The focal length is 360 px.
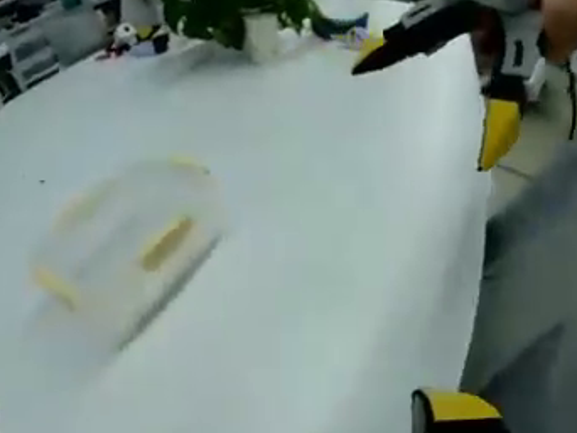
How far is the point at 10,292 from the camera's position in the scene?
30.3 cm

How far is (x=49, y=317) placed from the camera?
0.285 metres

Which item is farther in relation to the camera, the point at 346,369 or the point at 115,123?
the point at 115,123

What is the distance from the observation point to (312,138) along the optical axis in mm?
515

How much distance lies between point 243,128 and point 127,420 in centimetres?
43.6

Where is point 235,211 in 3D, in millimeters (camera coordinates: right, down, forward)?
(-59, -6, 398)

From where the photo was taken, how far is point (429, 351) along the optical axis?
273 millimetres

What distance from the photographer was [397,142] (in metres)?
0.510

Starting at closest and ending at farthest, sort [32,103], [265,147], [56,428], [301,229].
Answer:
[56,428]
[301,229]
[265,147]
[32,103]

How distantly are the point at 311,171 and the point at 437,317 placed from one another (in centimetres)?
24.1

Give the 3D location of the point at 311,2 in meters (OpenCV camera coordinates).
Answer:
(0.081, -0.504, 0.744)

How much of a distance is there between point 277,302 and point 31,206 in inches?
14.98

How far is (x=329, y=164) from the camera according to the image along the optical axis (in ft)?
1.527

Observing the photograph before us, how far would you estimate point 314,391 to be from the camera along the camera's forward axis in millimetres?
250

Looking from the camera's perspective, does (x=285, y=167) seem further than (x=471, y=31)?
Yes

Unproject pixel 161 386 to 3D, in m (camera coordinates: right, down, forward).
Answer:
(-0.095, 0.135, 0.246)

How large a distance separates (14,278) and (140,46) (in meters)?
0.855

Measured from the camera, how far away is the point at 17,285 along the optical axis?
1.021ft

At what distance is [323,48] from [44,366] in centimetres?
90.0

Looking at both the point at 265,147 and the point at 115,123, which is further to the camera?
the point at 115,123

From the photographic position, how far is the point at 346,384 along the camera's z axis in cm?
25.4

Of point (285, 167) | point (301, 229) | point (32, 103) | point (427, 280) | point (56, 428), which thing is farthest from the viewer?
point (32, 103)

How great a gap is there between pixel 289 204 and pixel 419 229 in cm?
15.0
